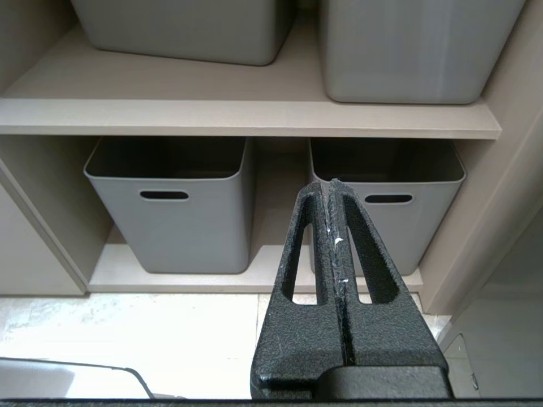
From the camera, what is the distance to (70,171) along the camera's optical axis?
0.71 m

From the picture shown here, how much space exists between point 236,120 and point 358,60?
181mm

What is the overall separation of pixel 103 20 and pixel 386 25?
1.469 feet

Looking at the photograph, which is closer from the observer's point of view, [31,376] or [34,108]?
[31,376]

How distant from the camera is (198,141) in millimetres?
862

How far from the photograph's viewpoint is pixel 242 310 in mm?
786

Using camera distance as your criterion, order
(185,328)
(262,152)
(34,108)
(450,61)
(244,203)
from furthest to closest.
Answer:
(262,152) → (185,328) → (244,203) → (34,108) → (450,61)

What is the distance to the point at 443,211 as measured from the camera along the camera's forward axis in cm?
60.9

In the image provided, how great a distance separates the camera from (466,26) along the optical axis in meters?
0.42

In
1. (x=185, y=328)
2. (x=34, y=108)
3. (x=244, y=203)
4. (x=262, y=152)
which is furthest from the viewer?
(x=262, y=152)

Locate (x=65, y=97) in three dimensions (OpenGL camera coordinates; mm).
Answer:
(-302, 156, -552)

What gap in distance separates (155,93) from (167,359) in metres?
0.50

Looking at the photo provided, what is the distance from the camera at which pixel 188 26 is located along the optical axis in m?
0.57

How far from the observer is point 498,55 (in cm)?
45.4

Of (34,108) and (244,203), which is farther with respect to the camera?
(244,203)

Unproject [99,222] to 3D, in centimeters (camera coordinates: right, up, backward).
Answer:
(-38.1, -4.3, -83.2)

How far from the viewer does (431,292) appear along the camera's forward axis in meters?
0.72

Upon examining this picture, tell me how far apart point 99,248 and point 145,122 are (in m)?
0.44

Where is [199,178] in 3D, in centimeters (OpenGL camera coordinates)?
(-17.2, 6.1, -89.7)

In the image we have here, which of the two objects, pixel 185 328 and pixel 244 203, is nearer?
pixel 244 203

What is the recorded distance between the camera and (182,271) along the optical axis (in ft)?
2.60

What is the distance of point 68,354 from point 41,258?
0.661ft

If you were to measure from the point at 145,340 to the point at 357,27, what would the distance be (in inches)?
26.93
